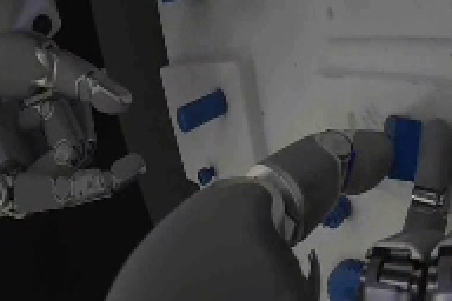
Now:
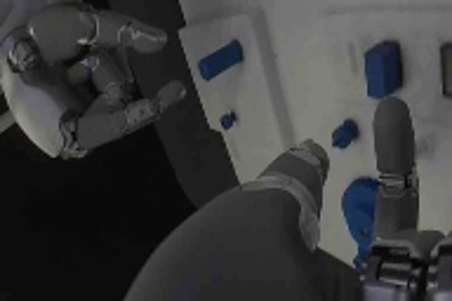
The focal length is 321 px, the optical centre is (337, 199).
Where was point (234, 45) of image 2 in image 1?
[218, 95]
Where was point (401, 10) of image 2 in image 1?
[415, 82]
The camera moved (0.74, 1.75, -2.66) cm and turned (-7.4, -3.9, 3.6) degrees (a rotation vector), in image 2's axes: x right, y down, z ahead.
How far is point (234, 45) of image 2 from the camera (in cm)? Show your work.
Match in image 1: (218, 95)
Lens distortion: too large to triangulate
Depth ≈ 24.9 cm
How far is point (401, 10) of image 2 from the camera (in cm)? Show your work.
Match in image 1: (415, 82)
Lens distortion: too large to triangulate
Depth ≈ 15.5 cm
